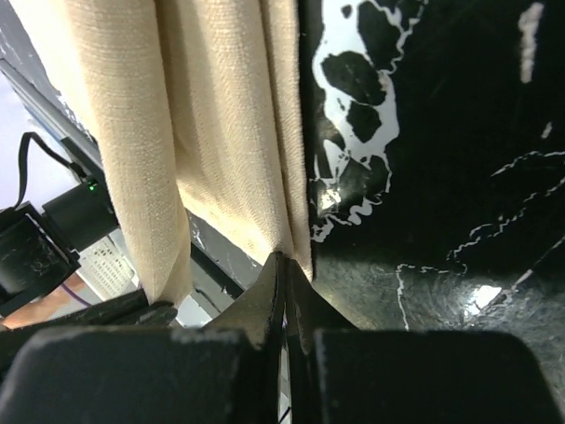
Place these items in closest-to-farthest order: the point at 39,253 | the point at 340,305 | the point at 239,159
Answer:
the point at 239,159
the point at 340,305
the point at 39,253

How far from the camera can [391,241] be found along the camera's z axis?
106 mm

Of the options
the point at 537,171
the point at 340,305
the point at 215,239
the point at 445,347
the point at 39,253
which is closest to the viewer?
the point at 445,347

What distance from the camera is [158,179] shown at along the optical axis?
0.14m

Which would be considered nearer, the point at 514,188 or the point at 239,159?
the point at 514,188

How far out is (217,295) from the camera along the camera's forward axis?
1.065 feet

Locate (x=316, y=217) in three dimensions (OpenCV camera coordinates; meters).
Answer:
(0.012, 0.002, 0.129)

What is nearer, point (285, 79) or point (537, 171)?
point (537, 171)

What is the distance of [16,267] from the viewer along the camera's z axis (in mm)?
336

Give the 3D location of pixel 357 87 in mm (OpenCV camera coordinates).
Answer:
(17, -28, 83)

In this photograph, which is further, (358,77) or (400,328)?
(400,328)

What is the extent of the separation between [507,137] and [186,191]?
148 millimetres

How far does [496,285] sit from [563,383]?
31 mm

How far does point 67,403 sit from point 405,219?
8.4cm

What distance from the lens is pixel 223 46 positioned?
0.10 m

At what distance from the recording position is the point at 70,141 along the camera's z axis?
43.1 cm

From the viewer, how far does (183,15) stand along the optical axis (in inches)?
4.08

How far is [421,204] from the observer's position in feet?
0.29

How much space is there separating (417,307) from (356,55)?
7.9 cm

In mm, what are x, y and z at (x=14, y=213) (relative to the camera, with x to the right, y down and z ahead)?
(-254, 2, 346)

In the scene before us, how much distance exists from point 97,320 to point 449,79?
0.480 feet

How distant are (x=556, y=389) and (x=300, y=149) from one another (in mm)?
93

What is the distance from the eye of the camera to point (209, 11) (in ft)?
0.30
